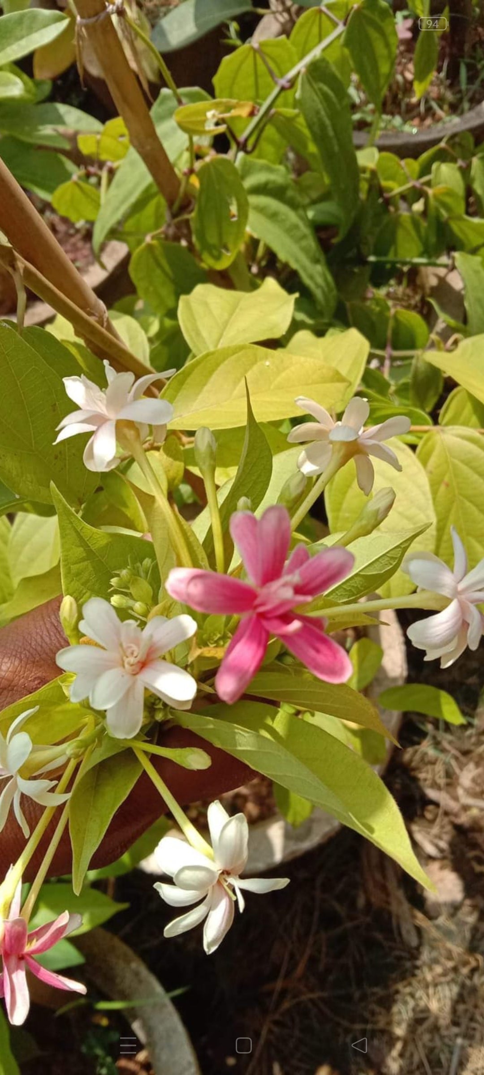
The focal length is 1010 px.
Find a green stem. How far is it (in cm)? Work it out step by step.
Position in the image: (386, 603)
Edge pixels: (305, 613), (449, 599)
Apparent span = √((449 − 305)² + (613 − 599)²) = 145 px
Real span ≈ 3.6 cm
Depth = focal length × real span ÷ apparent span = 1010 × 3.6 ÷ 145 = 25.1 cm
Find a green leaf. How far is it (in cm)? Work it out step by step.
Position in the image: (310, 771)
Edge pixels: (179, 713), (428, 883)
Apparent span = √((428 − 179)² + (883 − 713)²) = 301 px
Real span ≈ 7.6 cm
Depth = focal length × real span ÷ apparent span = 1010 × 7.6 ÷ 301 = 25.5 cm
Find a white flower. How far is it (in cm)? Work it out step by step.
Position in the image: (210, 877)
Edge pixels: (207, 954), (226, 810)
Apparent span = √((226 − 207)² + (954 − 810)²) = 145 px
Real span ≈ 3.3 cm
Depth = focal length × real span ÷ apparent span = 1010 × 3.3 ÷ 145 = 23.0 cm
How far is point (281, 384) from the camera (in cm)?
34.0
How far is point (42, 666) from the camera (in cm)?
31.6
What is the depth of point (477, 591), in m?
0.240
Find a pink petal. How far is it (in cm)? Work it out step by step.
Position in the image: (210, 591)
Edge pixels: (167, 581), (253, 602)
Apparent span = √((253 − 167)² + (602 − 581)²) = 89 px
Real span ≈ 1.7 cm
Depth = focal length × real span ÷ apparent span = 1010 × 1.7 ÷ 89 = 19.3 cm
